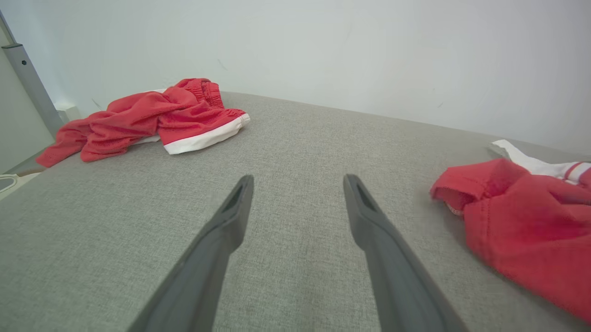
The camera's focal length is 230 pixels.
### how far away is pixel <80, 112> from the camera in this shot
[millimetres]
Roughly 752 millimetres.

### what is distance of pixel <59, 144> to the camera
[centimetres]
The depth is 26.9 centimetres.

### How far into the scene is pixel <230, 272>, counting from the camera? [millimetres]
The camera is 168 millimetres from pixel <230, 272>.

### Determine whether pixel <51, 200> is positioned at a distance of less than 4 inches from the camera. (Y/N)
N

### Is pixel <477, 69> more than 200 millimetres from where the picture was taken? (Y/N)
Y

